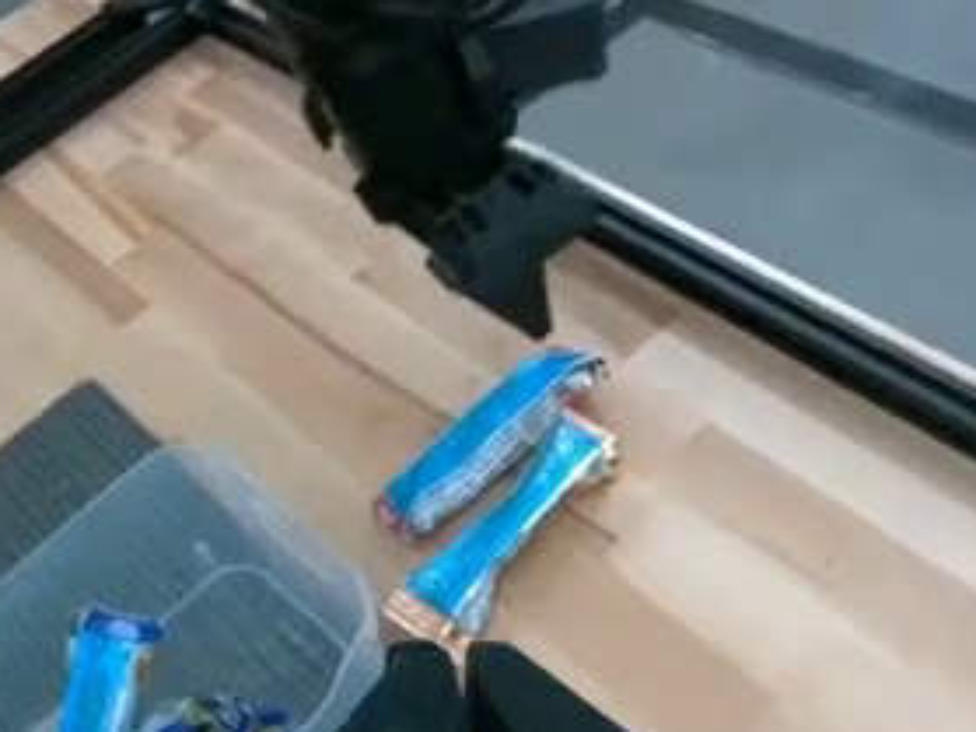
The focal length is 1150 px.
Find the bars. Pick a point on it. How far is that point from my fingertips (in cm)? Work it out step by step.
Where the fingertips would meet: pixel (481, 702), depth ≈ 10.9 cm
Bars: pixel (491, 481), depth ≈ 53.5 cm
Ahead = object depth − fingertip depth = 53.5 − 10.9 = 42.6 cm
Right of the fingertips ≈ 4.6 cm
Down from the fingertips ≈ -3.1 cm
Straight-line distance = √(ahead² + right² + down²) = √(42.6² + 4.6² + (-3.1)²) = 43.0 cm
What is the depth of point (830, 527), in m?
0.484
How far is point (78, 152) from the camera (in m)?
0.783
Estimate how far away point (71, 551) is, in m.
0.489
